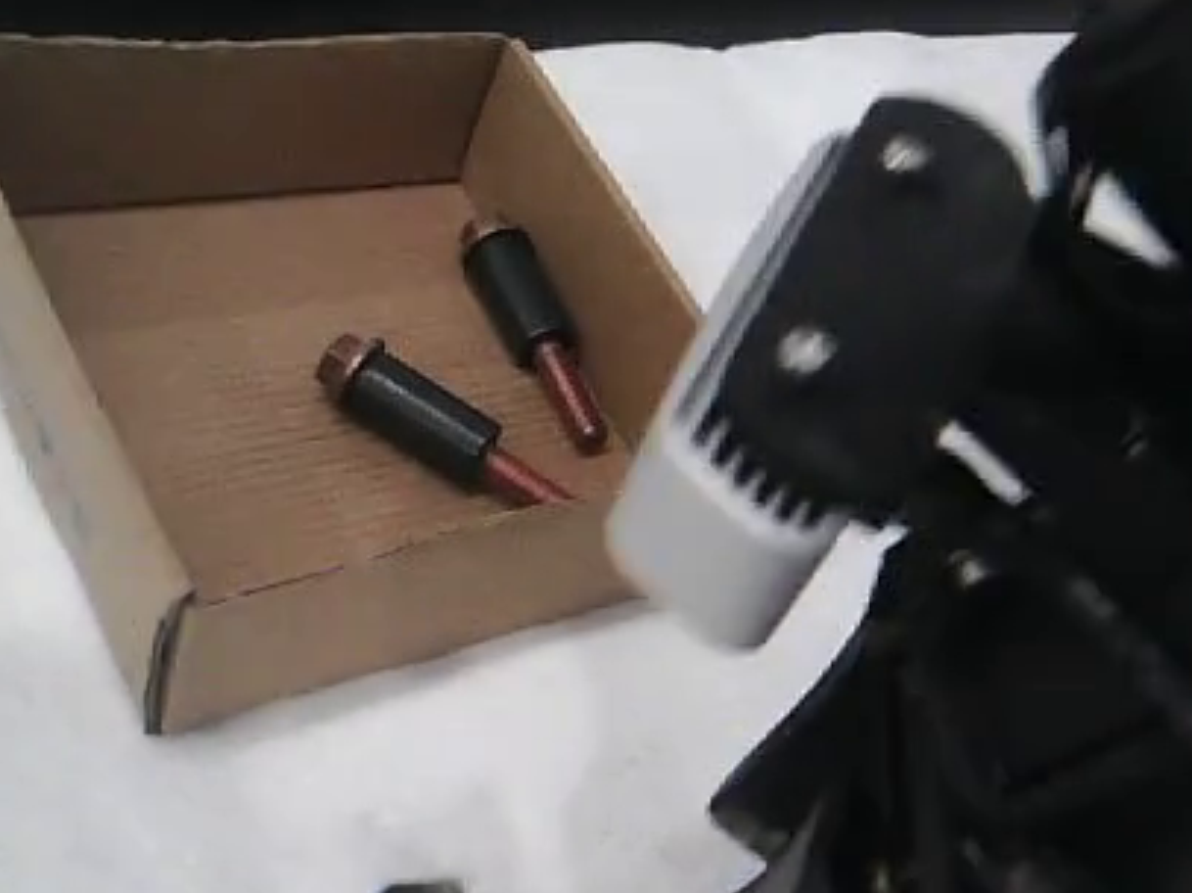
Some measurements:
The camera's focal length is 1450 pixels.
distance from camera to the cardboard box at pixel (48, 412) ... 29.0 centimetres
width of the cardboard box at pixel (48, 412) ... 15.9 centimetres
